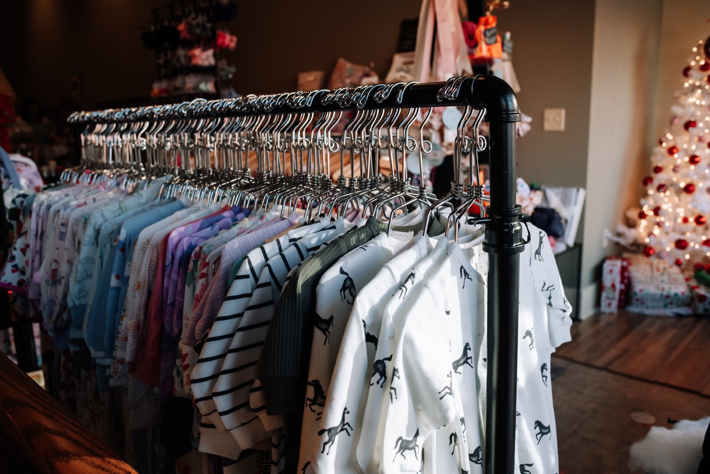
The wrapped gift box at pixel x=656, y=287: how wide (metres)?
0.36 m
Guess the length of the wrapped gift box at pixel x=656, y=287. Answer in metres.
0.55 m
How much distance separates the camera from the wrapped gift box at pixel x=656, y=287 (metres)?
4.64 m
